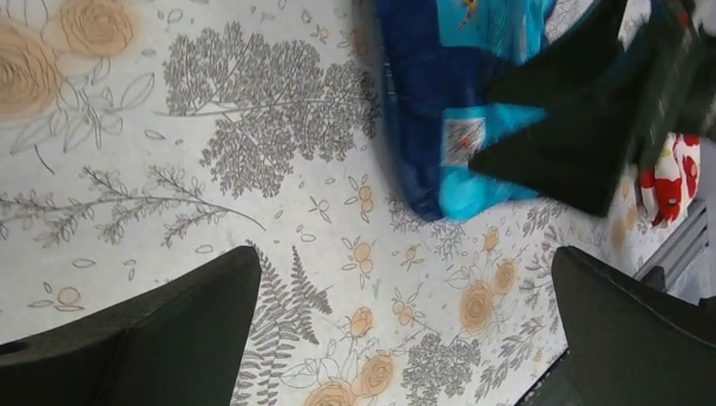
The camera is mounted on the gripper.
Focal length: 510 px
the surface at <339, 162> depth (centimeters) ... 31
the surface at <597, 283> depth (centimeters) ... 11
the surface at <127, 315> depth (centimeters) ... 10
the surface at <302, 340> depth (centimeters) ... 30
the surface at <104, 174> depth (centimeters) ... 23
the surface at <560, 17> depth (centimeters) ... 46
